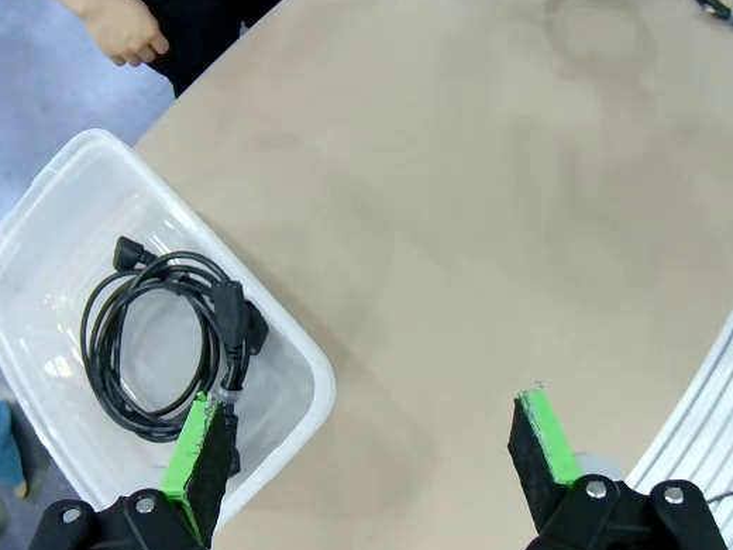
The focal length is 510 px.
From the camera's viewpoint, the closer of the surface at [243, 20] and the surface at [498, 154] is the surface at [498, 154].
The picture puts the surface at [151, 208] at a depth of 0.48 m.
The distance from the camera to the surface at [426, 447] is 0.41 m.
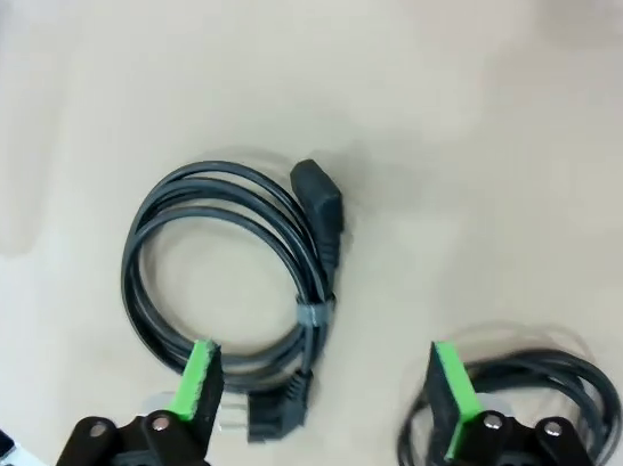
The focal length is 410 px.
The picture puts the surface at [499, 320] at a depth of 0.22 m.
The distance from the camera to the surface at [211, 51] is 0.23 m.
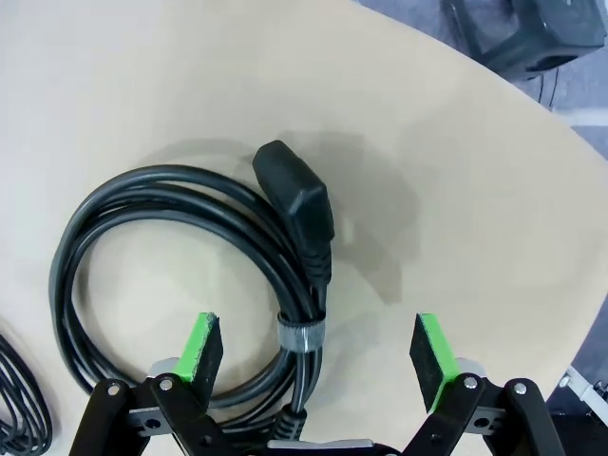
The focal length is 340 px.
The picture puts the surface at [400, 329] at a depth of 0.17 m.
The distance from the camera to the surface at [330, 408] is 0.18 m.
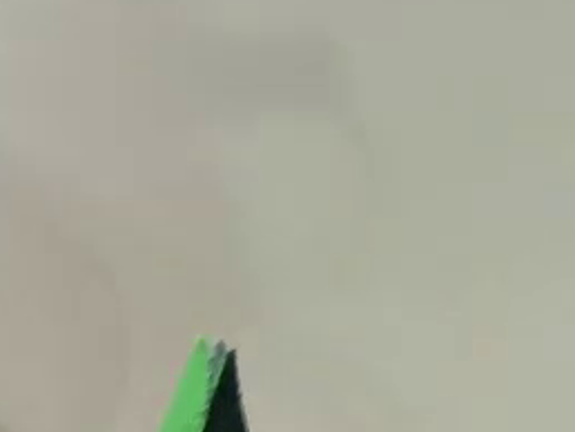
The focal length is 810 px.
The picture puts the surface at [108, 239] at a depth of 0.35 m.
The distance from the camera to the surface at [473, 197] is 0.34 m.
